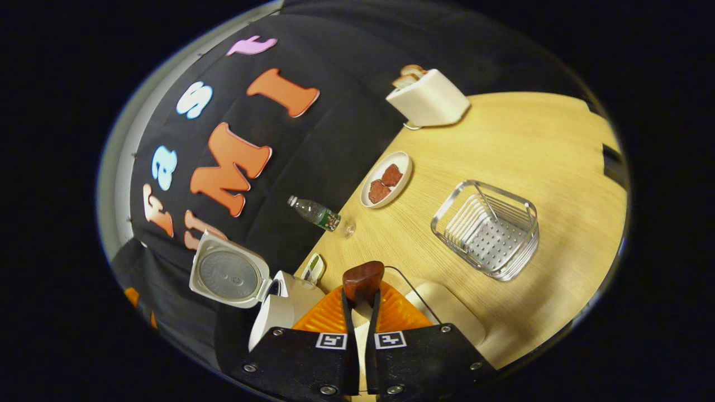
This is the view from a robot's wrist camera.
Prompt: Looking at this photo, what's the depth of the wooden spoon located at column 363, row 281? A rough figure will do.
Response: around 10 centimeters

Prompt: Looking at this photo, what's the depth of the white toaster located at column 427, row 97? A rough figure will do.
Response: around 33 centimeters

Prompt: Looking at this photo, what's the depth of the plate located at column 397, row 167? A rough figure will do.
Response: around 51 centimeters

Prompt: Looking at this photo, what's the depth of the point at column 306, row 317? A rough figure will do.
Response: around 8 centimeters

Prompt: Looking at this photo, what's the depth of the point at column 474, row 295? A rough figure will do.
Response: around 17 centimeters

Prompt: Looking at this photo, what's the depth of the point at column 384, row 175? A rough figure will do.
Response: around 55 centimeters

